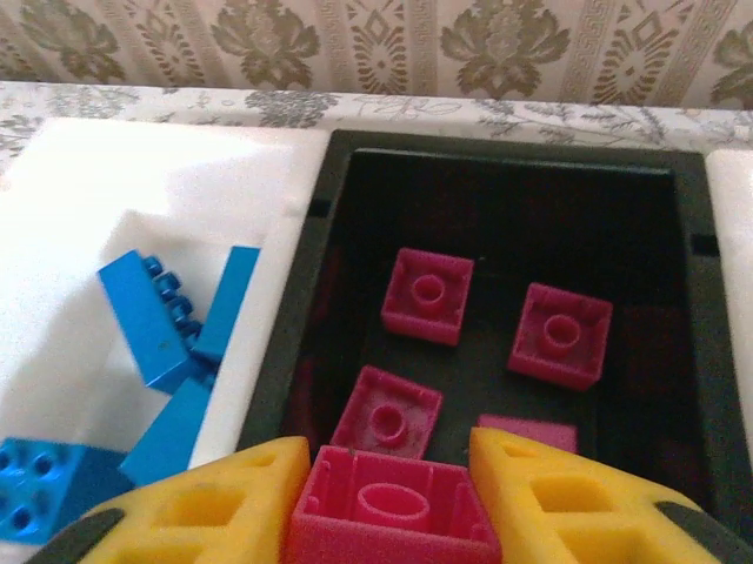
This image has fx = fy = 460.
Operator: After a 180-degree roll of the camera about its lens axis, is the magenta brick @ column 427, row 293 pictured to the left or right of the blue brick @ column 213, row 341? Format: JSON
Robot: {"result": "left"}
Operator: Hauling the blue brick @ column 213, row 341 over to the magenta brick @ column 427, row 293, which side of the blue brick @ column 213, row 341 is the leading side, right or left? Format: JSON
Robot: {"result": "right"}
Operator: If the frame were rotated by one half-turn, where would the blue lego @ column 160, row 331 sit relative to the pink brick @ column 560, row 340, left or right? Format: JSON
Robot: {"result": "right"}
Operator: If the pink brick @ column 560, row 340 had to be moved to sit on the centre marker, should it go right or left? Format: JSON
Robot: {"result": "left"}
